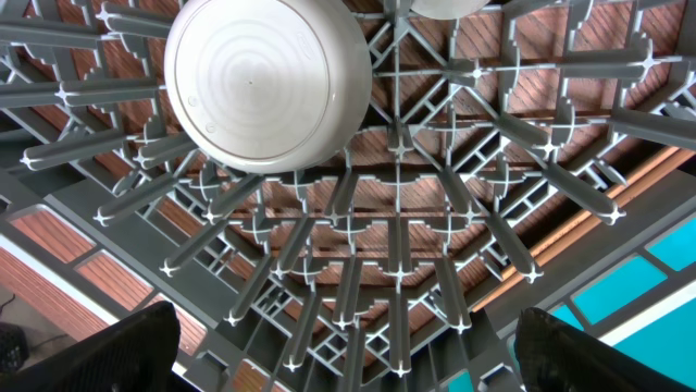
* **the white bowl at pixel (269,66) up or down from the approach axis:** up
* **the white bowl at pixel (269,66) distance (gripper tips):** 5.2 inches
